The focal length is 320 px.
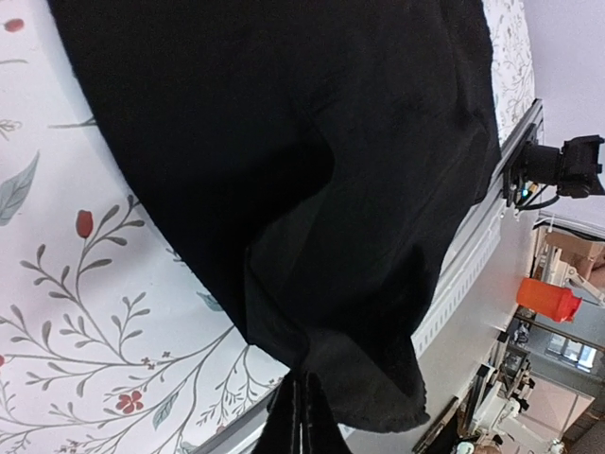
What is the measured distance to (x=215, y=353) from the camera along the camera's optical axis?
0.16 m

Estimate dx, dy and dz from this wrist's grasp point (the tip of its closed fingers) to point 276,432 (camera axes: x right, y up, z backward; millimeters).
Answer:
(-5, 5, 32)

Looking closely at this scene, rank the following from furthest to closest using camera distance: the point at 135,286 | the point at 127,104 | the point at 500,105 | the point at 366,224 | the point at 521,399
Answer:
the point at 521,399
the point at 500,105
the point at 366,224
the point at 135,286
the point at 127,104

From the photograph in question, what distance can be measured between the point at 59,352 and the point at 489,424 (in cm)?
107.9

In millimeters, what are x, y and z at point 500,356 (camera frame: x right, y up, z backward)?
(526, -349, -682)

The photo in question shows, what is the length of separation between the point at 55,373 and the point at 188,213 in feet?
0.33

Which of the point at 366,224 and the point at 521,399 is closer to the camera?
the point at 366,224

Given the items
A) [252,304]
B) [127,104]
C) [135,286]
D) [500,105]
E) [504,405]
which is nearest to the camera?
[127,104]

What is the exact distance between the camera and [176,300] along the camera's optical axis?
141mm

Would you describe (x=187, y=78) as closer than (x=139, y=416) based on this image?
Yes

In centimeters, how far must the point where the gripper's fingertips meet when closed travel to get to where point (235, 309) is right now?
6.9

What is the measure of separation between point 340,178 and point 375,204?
0.03 m

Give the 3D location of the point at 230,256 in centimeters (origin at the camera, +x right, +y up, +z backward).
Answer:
(-3.2, -1.6, -14.7)

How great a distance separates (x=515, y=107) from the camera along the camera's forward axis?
39.1 centimetres

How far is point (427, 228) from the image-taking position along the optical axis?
24.7 cm

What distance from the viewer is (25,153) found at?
87 millimetres

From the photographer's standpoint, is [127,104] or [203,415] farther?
[203,415]

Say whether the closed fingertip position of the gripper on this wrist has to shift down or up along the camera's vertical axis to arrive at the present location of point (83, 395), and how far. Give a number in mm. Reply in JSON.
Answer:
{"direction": "down", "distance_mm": 32}

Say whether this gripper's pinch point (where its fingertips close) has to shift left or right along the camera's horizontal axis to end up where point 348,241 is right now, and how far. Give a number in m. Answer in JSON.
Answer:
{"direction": "right", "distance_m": 0.029}

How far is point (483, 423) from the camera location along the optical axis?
74.3 cm

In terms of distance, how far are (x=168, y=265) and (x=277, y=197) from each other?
0.196 feet

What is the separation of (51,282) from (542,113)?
30.76 inches

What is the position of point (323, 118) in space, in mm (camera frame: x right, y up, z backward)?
(13, 54, -162)

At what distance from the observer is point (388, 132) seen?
0.19 metres

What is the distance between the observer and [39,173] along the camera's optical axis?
0.09 m

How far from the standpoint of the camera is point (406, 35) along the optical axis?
0.19 metres

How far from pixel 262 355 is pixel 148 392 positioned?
0.07 meters
